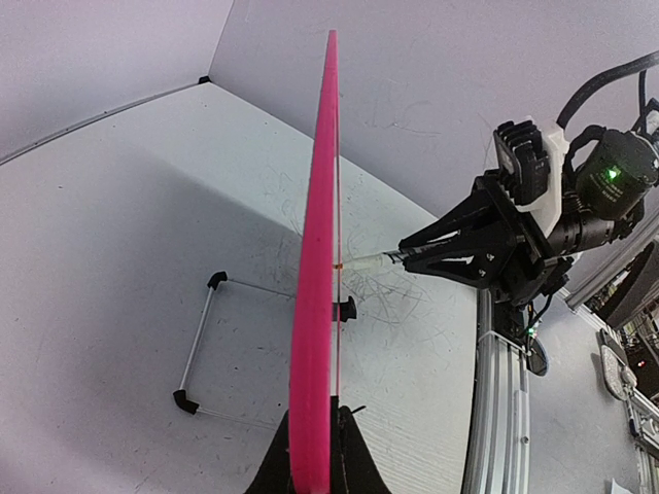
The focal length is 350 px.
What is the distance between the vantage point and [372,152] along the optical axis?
73.4cm

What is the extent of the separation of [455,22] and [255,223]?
0.52 meters

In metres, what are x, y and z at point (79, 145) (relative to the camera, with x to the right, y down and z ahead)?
(-0.360, -0.142, 0.426)

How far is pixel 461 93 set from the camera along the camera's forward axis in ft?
1.98

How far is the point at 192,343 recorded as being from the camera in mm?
318

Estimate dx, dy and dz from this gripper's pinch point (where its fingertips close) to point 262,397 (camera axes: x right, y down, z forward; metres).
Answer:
(-0.057, 0.099, 0.218)

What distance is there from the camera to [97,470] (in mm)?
198

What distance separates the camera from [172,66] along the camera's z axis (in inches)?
24.42

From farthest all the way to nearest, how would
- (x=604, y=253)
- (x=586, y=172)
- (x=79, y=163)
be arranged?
(x=604, y=253) → (x=79, y=163) → (x=586, y=172)

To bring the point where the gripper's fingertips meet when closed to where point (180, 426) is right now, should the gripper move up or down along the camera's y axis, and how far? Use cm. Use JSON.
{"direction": "down", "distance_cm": 10.9}

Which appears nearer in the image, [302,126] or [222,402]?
[222,402]

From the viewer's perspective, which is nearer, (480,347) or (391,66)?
(480,347)

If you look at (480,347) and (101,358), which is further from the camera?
(480,347)

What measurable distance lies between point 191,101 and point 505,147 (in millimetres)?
626

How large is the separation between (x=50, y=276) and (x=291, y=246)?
305 mm

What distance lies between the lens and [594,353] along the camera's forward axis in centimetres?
63.9

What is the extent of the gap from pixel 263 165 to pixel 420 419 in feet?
1.49

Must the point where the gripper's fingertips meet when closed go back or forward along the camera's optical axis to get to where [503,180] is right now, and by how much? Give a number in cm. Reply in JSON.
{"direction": "forward", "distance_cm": 13.1}

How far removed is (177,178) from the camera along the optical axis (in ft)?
1.54

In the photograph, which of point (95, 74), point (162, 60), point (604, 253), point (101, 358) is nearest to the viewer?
point (101, 358)

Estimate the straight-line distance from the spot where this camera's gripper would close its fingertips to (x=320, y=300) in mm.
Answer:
51

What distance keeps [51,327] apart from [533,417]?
0.64 metres

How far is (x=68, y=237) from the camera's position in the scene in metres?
0.33

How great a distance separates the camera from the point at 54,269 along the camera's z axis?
29.4 centimetres

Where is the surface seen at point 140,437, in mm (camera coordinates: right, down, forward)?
(-151, 165, 235)

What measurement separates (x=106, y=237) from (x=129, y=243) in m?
0.03

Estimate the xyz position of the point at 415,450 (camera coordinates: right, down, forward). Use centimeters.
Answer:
(10.4, 23.1, 33.0)
